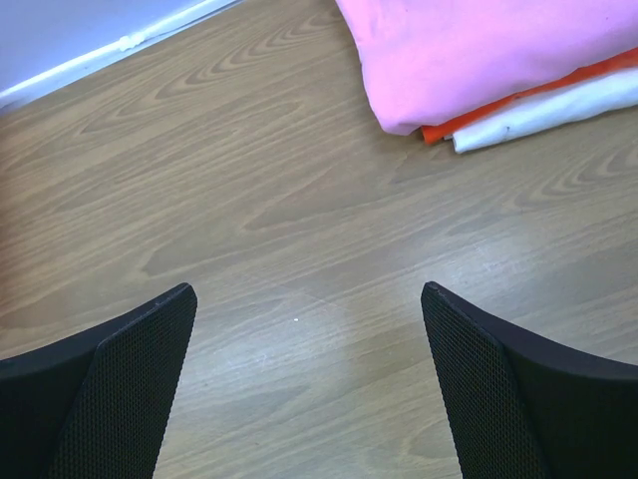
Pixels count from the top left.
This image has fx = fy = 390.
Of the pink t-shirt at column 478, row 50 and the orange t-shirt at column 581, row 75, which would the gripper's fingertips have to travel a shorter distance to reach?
The pink t-shirt
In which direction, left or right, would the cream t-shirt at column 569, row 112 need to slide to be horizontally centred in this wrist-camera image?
Left
